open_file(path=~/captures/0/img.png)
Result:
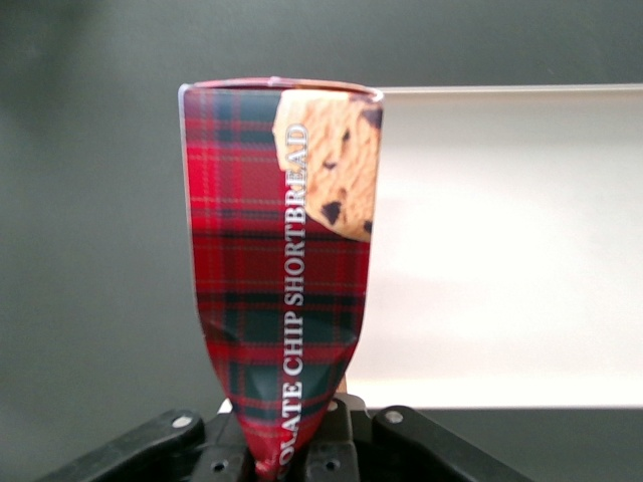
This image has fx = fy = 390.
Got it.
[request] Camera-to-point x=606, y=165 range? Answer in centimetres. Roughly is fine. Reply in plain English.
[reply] 30cm, roughly.
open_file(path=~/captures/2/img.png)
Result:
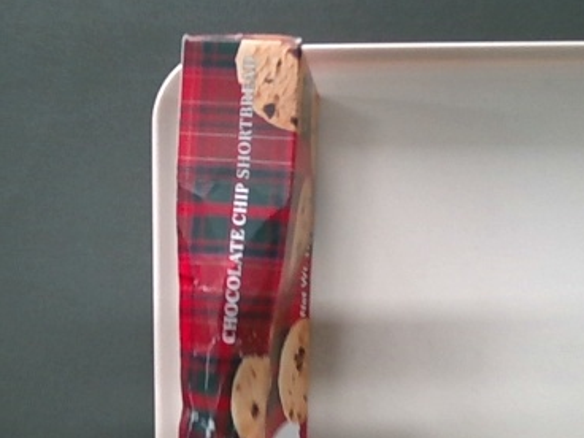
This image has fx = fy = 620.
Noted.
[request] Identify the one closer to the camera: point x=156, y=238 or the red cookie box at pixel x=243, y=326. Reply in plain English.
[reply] I'd say the red cookie box at pixel x=243, y=326.
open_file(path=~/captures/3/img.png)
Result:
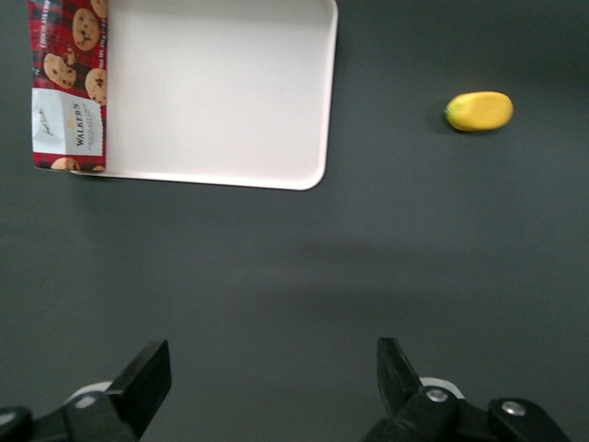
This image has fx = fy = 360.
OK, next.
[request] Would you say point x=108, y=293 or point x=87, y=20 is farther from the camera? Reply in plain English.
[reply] Point x=108, y=293 lies farther out.
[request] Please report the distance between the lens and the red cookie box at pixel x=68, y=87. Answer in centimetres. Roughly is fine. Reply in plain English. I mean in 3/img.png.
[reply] Roughly 43cm from the viewpoint.
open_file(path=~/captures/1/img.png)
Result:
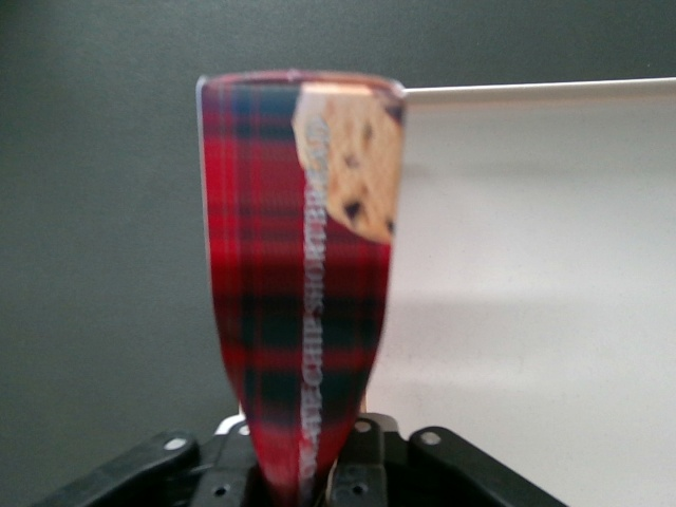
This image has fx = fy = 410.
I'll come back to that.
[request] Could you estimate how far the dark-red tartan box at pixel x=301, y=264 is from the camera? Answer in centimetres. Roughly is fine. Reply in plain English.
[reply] 8cm, roughly.
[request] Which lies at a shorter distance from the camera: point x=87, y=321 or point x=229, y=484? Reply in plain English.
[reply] Point x=229, y=484 is in front.
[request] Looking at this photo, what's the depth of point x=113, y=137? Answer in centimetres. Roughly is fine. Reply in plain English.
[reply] The camera is 25cm from point x=113, y=137.
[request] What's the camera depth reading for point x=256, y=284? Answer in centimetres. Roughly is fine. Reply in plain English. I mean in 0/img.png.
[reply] That's 9cm.
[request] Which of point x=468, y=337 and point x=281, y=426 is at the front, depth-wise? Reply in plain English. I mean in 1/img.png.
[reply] Point x=281, y=426, I think.
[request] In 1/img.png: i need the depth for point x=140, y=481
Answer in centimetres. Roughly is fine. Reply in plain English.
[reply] Roughly 10cm from the viewpoint.
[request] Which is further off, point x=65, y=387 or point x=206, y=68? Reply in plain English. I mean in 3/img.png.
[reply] Point x=65, y=387.
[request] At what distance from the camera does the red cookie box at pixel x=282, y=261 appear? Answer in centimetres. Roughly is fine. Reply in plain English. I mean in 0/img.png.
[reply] It's about 9cm away.
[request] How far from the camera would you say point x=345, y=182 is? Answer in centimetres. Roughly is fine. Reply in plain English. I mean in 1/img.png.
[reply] The camera is 8cm from point x=345, y=182.
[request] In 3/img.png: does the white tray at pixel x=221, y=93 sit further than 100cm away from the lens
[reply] no
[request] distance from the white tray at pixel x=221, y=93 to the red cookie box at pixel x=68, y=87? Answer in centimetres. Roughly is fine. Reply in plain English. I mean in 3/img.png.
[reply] Around 19cm.
